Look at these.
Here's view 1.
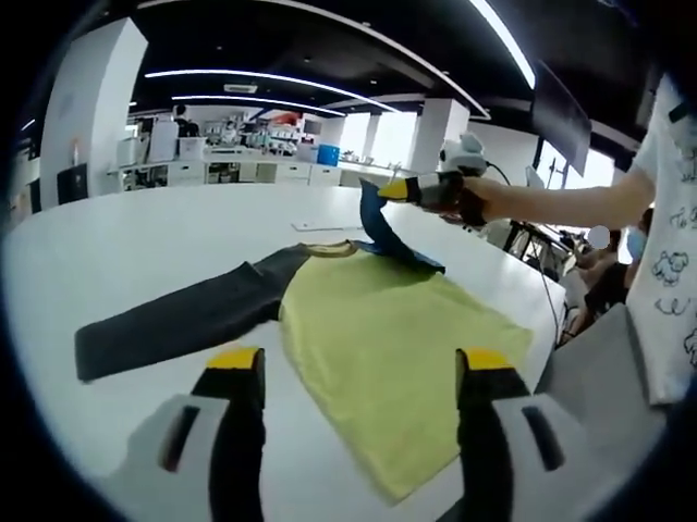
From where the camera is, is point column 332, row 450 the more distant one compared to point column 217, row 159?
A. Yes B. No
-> B. No
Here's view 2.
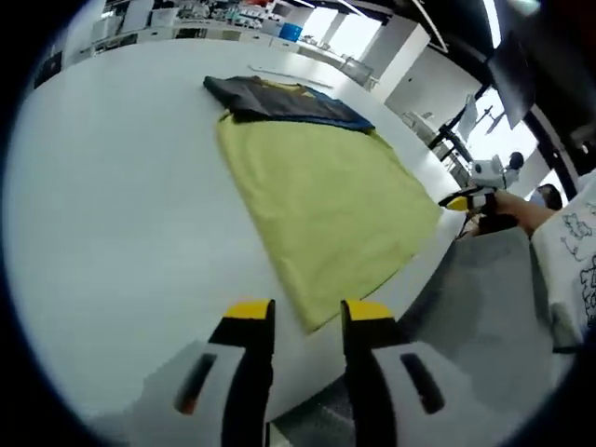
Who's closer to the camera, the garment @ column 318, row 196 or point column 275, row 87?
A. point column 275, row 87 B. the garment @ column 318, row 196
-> B. the garment @ column 318, row 196
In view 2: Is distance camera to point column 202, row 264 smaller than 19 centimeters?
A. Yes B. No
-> A. Yes
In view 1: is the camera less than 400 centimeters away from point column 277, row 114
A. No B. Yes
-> A. No
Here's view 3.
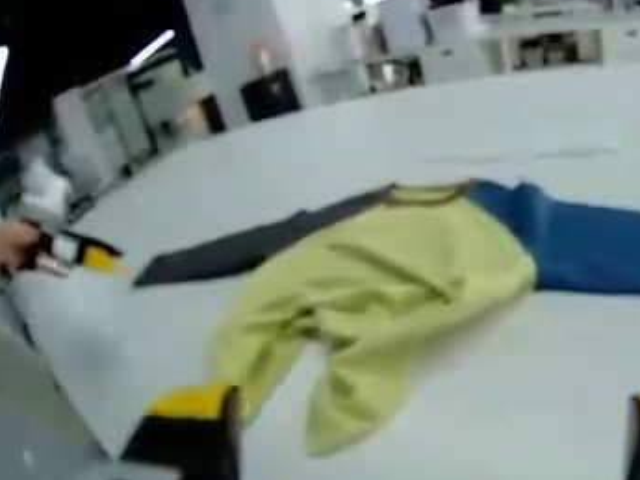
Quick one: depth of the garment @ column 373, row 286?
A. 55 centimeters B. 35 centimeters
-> B. 35 centimeters
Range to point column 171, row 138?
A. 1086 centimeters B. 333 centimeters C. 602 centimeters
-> C. 602 centimeters
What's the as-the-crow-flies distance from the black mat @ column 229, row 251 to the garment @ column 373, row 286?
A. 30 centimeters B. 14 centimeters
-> A. 30 centimeters
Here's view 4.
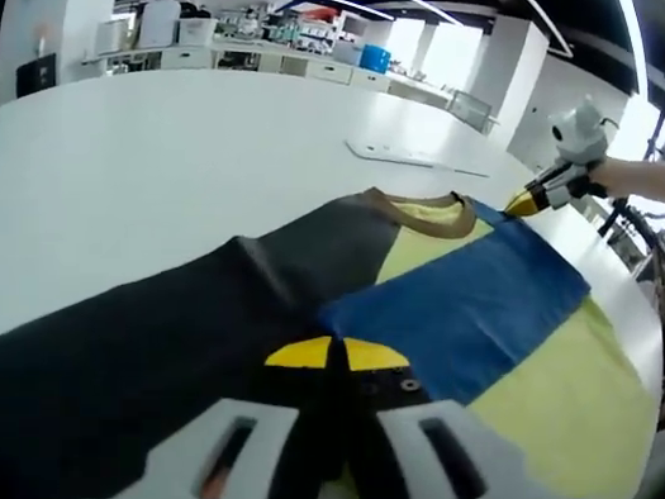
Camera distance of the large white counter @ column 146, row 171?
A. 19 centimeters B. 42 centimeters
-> A. 19 centimeters
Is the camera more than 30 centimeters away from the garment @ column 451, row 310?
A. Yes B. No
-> B. No
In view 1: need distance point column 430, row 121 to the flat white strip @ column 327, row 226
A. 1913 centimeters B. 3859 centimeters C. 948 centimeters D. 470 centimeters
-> D. 470 centimeters
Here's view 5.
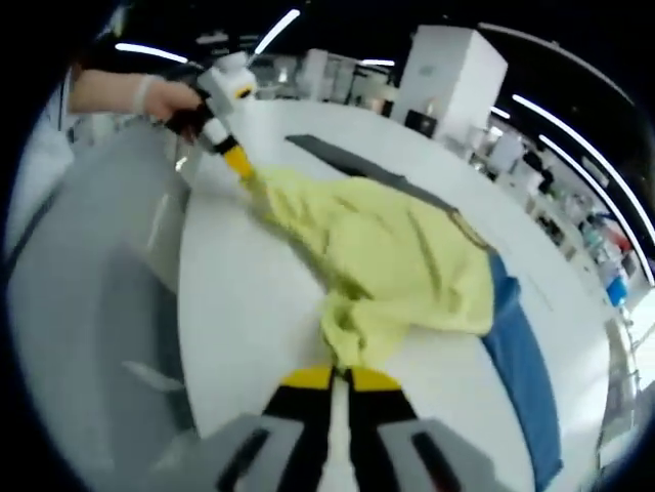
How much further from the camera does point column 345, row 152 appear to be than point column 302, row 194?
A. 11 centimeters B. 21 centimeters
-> B. 21 centimeters
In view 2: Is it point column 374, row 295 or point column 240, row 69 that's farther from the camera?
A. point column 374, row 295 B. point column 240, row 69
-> B. point column 240, row 69
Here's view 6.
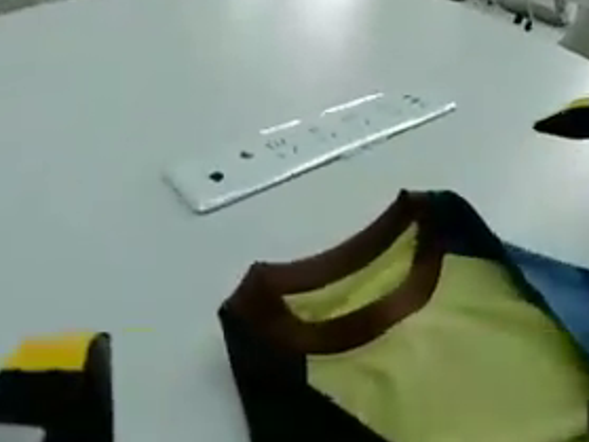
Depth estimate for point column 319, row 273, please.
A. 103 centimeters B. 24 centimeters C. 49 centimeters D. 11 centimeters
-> B. 24 centimeters
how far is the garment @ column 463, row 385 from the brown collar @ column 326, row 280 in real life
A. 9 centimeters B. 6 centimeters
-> A. 9 centimeters
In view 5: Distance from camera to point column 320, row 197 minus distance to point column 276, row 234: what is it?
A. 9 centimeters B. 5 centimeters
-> B. 5 centimeters
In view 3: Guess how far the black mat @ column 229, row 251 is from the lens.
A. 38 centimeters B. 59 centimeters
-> B. 59 centimeters
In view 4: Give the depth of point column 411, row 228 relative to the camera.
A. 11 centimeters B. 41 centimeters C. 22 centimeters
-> C. 22 centimeters
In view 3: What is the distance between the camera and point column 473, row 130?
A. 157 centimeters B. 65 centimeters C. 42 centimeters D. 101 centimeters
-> B. 65 centimeters
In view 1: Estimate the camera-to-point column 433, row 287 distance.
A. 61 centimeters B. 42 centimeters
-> B. 42 centimeters
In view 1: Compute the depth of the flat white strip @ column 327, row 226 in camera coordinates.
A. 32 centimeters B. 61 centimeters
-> B. 61 centimeters
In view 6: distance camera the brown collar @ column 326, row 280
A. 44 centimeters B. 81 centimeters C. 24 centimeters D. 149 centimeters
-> C. 24 centimeters
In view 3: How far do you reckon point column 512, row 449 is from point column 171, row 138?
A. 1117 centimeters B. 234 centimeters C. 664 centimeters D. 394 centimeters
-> C. 664 centimeters
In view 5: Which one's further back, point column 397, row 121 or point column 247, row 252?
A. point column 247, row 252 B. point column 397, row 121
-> B. point column 397, row 121
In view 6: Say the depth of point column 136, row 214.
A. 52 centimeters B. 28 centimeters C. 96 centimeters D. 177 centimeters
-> B. 28 centimeters
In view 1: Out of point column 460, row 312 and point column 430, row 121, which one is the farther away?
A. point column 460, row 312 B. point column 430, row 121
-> B. point column 430, row 121
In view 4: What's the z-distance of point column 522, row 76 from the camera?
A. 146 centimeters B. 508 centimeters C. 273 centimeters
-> C. 273 centimeters
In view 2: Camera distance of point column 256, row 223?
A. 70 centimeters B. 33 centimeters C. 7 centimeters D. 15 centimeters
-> D. 15 centimeters
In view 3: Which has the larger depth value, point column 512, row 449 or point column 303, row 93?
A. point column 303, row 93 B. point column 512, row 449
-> A. point column 303, row 93
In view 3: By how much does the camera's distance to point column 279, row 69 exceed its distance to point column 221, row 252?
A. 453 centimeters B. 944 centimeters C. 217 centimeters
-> C. 217 centimeters
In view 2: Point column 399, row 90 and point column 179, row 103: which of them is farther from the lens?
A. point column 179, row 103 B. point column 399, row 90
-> B. point column 399, row 90
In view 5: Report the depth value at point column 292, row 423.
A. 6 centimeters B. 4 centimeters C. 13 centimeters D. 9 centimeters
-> A. 6 centimeters
